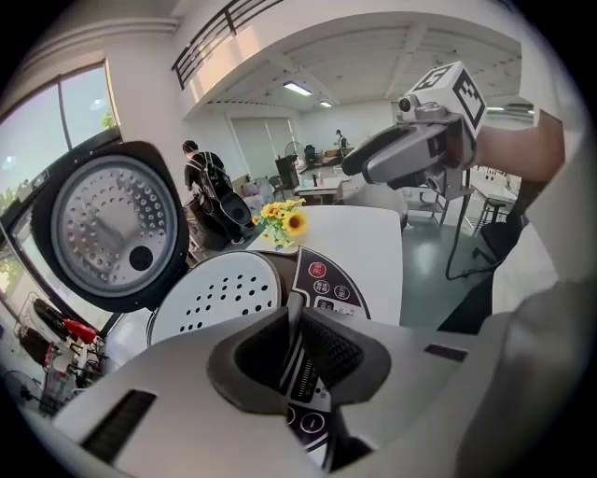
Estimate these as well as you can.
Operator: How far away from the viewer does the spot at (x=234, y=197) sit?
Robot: around 184 cm
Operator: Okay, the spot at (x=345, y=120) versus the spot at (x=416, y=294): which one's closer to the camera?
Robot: the spot at (x=416, y=294)
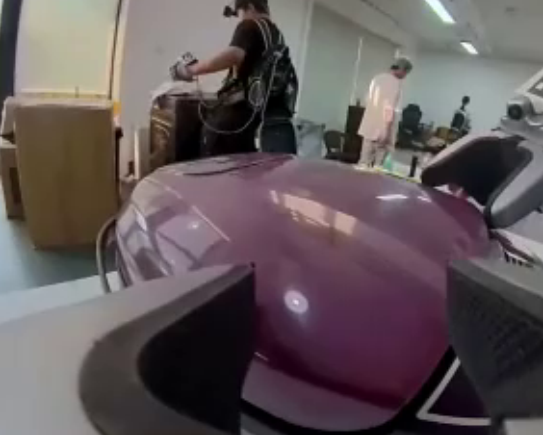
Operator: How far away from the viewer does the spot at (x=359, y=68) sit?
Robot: around 476 cm
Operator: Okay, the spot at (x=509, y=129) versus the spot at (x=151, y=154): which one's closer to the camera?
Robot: the spot at (x=509, y=129)
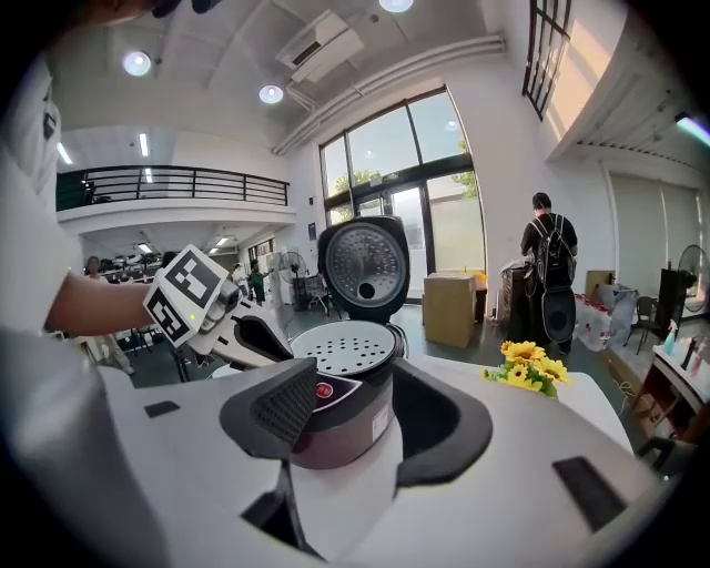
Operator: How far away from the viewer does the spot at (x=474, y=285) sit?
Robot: around 172 cm
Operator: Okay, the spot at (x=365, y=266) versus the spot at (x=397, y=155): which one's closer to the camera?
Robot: the spot at (x=365, y=266)
